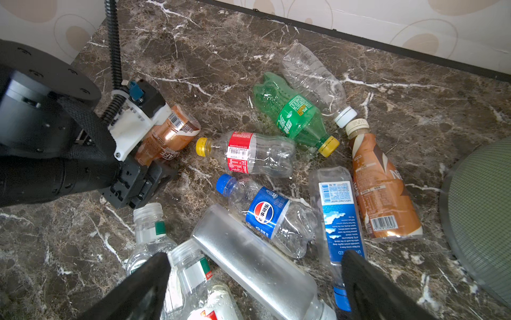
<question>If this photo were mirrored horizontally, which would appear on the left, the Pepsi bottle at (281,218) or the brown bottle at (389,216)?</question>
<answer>the brown bottle</answer>
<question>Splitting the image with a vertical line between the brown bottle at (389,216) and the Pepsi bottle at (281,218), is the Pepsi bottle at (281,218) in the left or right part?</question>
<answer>left</answer>
